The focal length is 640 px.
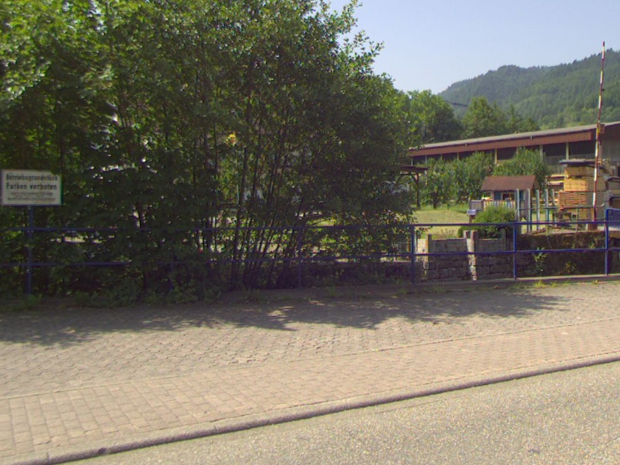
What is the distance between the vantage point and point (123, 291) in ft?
32.5

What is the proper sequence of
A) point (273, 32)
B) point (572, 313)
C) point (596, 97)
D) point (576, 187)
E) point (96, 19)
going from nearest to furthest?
point (572, 313)
point (96, 19)
point (273, 32)
point (596, 97)
point (576, 187)

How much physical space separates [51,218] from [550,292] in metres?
8.64

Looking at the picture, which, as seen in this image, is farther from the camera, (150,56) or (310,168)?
(310,168)

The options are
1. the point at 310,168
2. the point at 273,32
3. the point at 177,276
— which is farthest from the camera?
the point at 310,168

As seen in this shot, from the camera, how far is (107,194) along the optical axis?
9896mm

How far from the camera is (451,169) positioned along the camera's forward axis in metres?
61.7

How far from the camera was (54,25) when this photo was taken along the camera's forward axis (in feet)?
32.3

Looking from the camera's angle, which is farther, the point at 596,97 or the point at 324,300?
the point at 596,97

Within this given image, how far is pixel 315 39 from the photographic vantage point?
958cm

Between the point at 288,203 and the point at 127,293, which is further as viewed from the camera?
the point at 288,203

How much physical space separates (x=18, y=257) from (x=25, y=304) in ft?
4.08

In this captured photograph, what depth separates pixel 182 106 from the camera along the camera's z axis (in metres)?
9.51

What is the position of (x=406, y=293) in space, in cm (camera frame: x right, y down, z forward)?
(154, 92, 1010)

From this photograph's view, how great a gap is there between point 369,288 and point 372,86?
125 inches

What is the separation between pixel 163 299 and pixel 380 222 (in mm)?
3762

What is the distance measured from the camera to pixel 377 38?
1031 centimetres

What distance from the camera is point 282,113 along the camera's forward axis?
1167cm

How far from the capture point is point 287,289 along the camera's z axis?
413 inches

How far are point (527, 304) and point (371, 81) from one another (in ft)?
13.3

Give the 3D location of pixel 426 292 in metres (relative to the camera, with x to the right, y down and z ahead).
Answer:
(1.87, 0.91, 10.14)

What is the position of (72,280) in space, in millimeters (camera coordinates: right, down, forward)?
(-3692, 706, 10458)

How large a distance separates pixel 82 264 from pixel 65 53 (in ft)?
11.1
